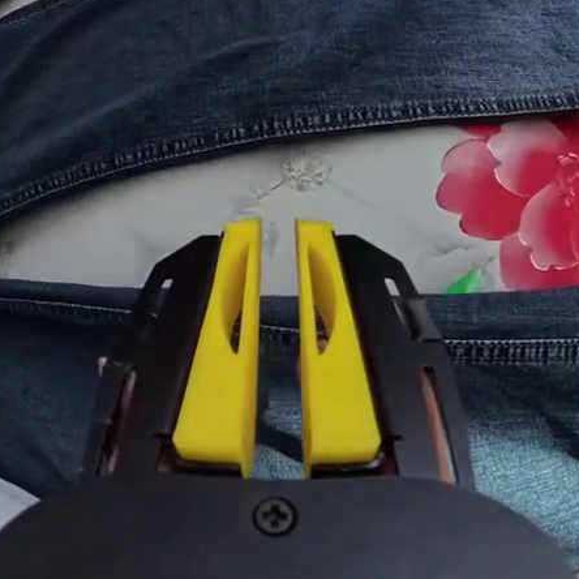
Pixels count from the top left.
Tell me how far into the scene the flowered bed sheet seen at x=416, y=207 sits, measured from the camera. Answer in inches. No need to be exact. About 10 in.
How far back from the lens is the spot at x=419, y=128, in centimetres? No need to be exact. About 24 cm.
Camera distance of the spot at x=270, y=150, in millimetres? About 263 mm.
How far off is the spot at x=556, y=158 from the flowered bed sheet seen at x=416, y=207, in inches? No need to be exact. About 5 in.
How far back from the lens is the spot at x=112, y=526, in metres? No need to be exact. About 0.05 m.
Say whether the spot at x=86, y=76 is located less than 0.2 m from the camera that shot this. No.
